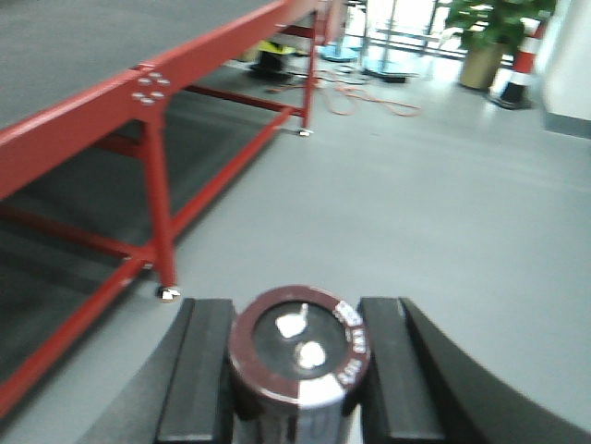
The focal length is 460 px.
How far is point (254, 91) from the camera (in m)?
2.946
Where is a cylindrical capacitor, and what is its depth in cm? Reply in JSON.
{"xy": [298, 347], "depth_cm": 10.0}
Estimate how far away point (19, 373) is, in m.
1.165
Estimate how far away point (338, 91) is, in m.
3.046
